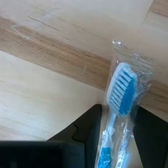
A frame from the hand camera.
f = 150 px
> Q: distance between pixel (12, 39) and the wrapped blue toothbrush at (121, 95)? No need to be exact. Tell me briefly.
Around 0.07 metres, point to point.
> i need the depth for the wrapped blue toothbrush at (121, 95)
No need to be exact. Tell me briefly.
It's 0.09 metres away.
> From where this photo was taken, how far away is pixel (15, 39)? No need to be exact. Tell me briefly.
I'd estimate 0.10 metres.
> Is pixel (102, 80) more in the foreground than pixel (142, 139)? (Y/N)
N.
